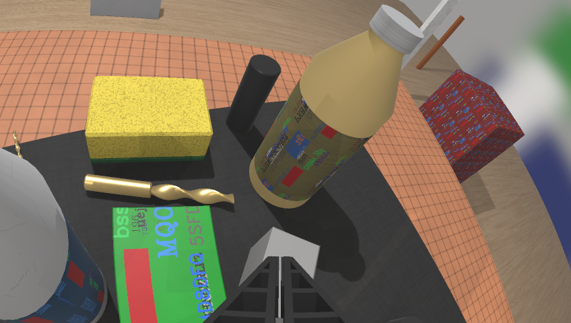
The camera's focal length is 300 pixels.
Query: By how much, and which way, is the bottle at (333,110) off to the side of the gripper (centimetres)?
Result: 3.1 cm to the right
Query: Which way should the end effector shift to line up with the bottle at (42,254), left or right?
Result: left
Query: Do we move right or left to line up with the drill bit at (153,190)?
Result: left
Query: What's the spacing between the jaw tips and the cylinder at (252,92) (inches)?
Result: around 6.2 in
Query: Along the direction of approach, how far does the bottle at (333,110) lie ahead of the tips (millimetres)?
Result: around 53 mm
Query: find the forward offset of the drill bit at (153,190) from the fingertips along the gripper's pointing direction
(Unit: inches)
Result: around 3.2 in
